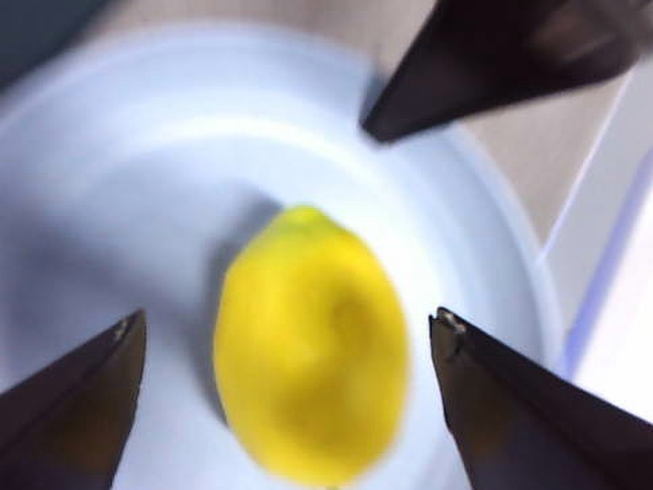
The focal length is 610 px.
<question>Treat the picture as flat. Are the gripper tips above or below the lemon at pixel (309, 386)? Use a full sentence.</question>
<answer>The gripper tips appear above the lemon at pixel (309, 386) in the picture.</answer>
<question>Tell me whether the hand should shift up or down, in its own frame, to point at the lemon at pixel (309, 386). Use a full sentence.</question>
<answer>To aim directly at the lemon at pixel (309, 386), the end effector must shift, in its own frame, down.</answer>
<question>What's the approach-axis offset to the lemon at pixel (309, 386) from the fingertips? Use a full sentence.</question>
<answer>The gripper's remaining advance to be level with the lemon at pixel (309, 386) is 4.9 centimeters.</answer>
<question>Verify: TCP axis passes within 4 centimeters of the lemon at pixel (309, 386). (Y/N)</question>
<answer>N.</answer>
